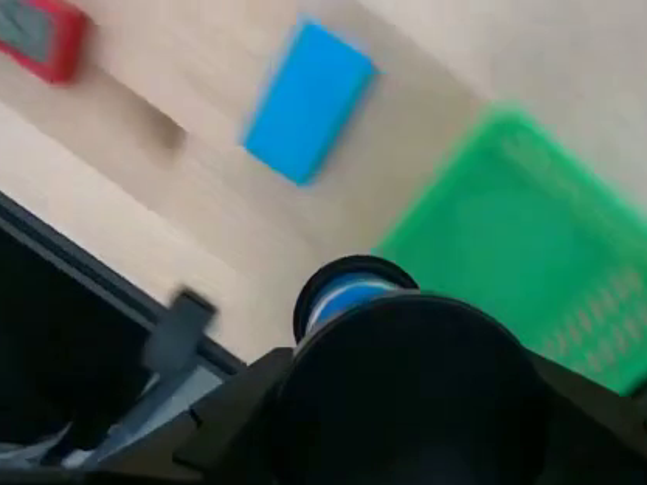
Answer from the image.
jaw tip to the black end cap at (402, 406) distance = 0.025 meters
